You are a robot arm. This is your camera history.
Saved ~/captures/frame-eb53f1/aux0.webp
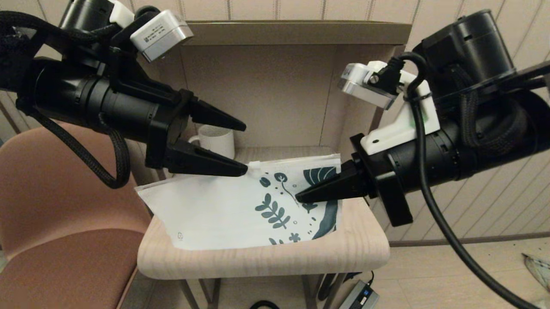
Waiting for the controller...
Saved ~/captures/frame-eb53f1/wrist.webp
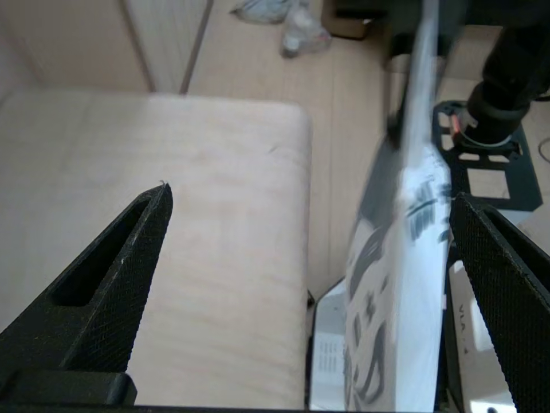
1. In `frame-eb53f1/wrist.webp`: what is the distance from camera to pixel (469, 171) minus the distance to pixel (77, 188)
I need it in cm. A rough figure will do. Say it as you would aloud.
Twenty centimetres
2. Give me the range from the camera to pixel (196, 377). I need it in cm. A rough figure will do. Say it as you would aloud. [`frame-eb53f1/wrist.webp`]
Thirty centimetres
